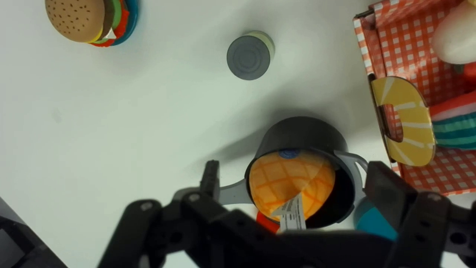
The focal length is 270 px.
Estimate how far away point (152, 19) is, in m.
0.332
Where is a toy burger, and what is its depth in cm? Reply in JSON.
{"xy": [76, 18], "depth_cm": 28.1}
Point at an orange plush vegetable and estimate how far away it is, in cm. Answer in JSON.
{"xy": [290, 175], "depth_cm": 25.7}
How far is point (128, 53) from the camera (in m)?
0.356
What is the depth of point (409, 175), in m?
0.273
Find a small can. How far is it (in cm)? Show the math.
Location: (248, 57)
Edges: (235, 39), (266, 70)
Size in pixels = sqrt((266 - 235)^2 + (70 - 39)^2) = 44 px
Real size: about 4.2 cm
Distance from the camera = focal length * real size / size in pixels = 270 * 4.2 / 44 = 25.8 cm
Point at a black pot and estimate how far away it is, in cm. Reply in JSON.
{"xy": [301, 131], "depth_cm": 29.1}
